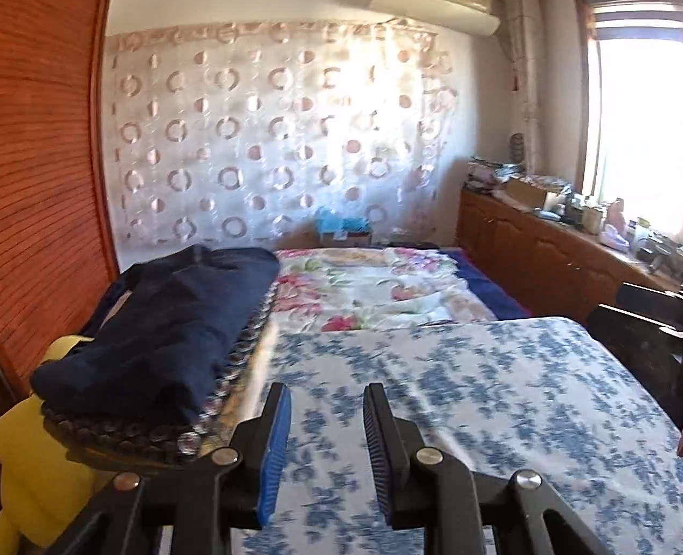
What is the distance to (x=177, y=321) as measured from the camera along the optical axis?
0.23m

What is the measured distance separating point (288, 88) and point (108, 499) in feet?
6.81

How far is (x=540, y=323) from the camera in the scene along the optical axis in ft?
1.58

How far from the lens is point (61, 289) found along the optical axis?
692 mm

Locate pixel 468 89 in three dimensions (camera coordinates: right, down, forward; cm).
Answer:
(89.2, -133.5, 193.0)

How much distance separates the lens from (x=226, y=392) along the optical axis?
22.9 centimetres

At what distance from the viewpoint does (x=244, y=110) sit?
1.73 m

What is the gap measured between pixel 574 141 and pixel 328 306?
6.010ft

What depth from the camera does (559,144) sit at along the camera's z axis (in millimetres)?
1675

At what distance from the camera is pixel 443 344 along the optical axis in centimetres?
42.6

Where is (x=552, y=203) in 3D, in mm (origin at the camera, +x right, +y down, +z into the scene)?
(1179, -442, 1554)

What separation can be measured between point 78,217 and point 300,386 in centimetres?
96.8

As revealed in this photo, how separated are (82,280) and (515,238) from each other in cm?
206.6

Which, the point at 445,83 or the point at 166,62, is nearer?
the point at 166,62

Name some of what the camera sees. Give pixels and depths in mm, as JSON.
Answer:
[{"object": "folded dark blue clothes", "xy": [159, 328], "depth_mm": 226}]

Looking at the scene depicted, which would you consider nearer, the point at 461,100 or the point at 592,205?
the point at 592,205

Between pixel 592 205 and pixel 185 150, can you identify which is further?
pixel 185 150

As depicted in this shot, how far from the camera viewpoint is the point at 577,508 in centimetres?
18.6
